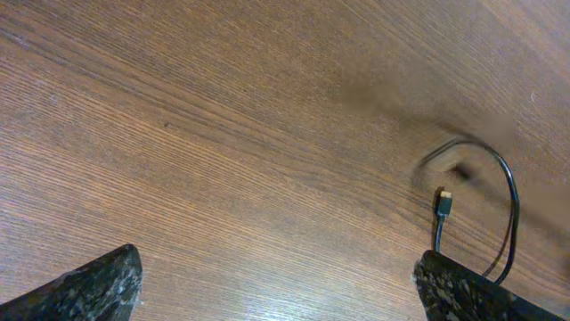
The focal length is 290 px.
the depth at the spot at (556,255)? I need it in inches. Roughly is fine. 16 in
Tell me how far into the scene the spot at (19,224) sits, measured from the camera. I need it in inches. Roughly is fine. 8 in
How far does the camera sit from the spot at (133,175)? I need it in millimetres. 220 mm
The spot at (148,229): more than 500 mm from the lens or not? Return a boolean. false
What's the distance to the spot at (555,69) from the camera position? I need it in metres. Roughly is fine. 0.39 m
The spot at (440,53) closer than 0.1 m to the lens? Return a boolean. false
